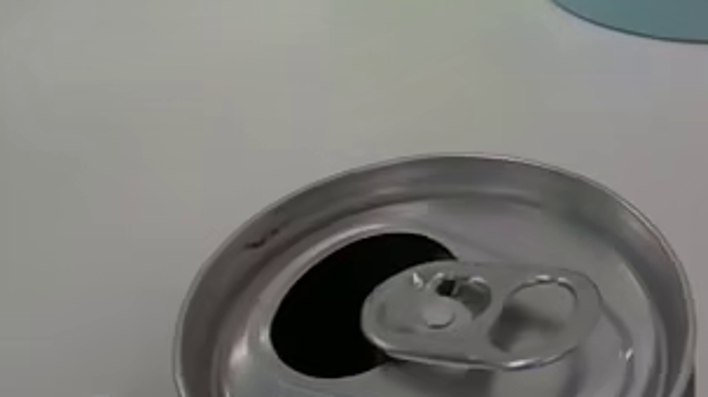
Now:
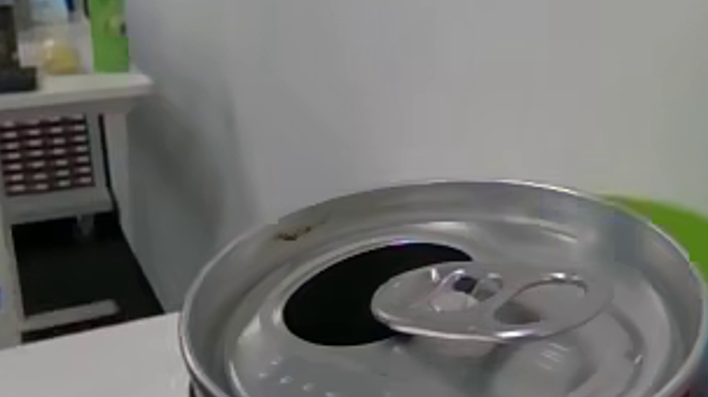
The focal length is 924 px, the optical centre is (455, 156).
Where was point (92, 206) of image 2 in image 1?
out of view
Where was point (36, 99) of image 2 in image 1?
out of view
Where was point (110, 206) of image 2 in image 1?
out of view
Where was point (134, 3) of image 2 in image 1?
out of view
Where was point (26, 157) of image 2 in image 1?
out of view
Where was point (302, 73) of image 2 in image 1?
out of view
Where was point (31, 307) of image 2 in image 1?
out of view
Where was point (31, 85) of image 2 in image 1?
out of view
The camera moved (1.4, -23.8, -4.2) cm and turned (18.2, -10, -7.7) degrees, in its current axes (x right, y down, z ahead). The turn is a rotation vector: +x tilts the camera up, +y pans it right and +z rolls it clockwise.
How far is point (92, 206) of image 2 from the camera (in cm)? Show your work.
Match in image 1: out of view, so can't triangulate
Depth by eye ≈ 342.9 cm
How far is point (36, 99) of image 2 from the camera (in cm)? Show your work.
Match in image 1: out of view, so can't triangulate
Depth by eye ≈ 155.6 cm
